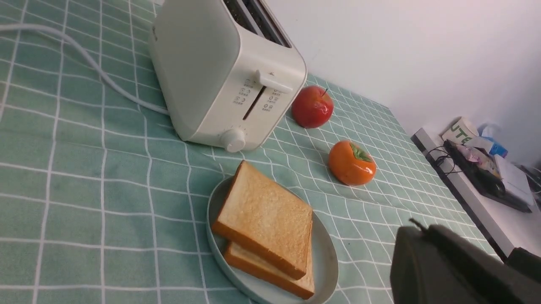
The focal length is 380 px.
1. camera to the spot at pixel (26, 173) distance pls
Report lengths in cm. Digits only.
34.1
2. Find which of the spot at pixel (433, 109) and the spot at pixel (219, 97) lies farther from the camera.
spot at pixel (433, 109)
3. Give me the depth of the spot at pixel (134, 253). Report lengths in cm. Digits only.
35.2
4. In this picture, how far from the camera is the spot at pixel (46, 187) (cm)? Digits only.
34.4
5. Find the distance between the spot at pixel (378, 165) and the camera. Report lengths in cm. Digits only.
85.3
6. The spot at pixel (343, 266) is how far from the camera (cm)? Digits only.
52.1
